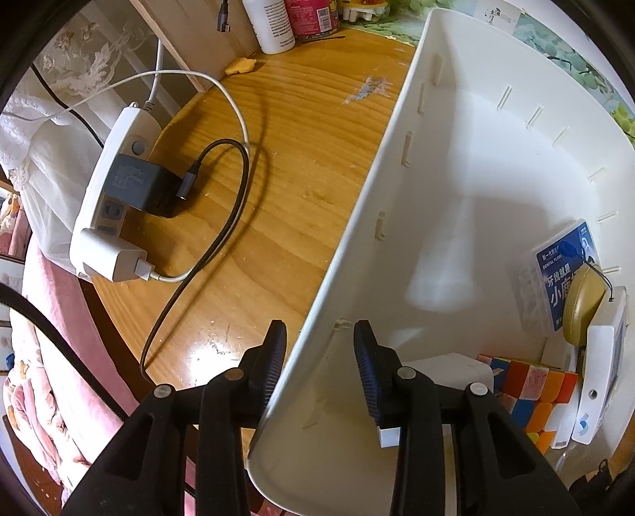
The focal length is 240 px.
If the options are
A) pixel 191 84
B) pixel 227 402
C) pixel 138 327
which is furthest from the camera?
pixel 191 84

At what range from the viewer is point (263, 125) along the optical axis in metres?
0.237

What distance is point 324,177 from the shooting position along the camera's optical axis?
21.5 centimetres

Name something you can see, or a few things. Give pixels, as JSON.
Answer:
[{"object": "white power strip", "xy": [100, 178]}, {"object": "blue dental-floss box", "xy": [563, 270]}, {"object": "tan case", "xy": [584, 305]}, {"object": "white plastic bin", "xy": [357, 254]}]

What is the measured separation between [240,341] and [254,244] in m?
0.088

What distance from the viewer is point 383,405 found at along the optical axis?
0.064m

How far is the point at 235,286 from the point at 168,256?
0.093 metres

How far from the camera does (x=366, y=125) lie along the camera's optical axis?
219mm

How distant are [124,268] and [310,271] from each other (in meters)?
0.192

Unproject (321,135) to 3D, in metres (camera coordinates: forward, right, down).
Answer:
(0.223, 0.004, -0.132)

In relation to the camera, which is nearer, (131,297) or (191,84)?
(131,297)

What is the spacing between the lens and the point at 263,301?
0.672 feet

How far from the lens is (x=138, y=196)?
186 millimetres

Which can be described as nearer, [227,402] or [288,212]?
[227,402]

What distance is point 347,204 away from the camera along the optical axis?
20.7cm

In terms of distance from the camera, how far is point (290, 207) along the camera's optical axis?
21.5 centimetres

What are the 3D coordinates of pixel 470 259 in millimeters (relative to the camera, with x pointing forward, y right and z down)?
(171, 124, -4)
